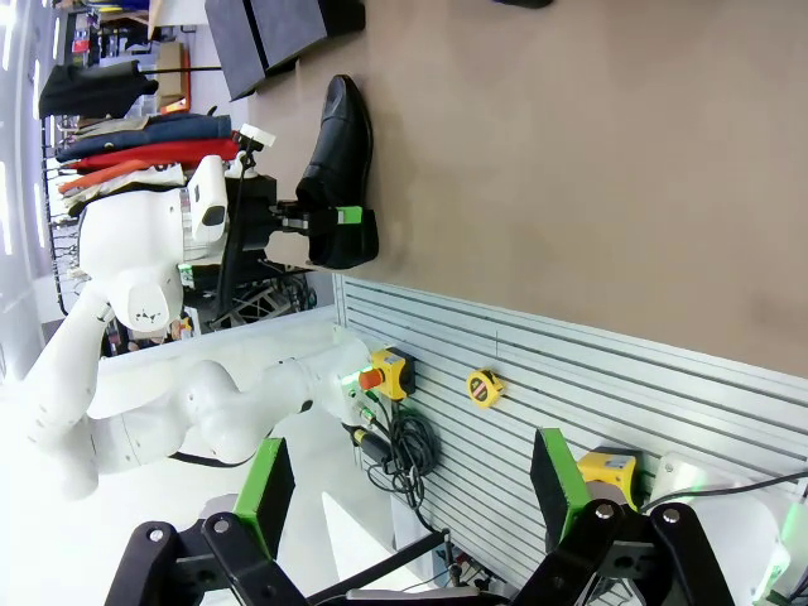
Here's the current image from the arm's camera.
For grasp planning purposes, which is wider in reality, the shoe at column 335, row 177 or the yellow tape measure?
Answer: The shoe.
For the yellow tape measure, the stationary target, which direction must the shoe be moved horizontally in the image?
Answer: Right.
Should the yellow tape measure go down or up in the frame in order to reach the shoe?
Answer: Up.
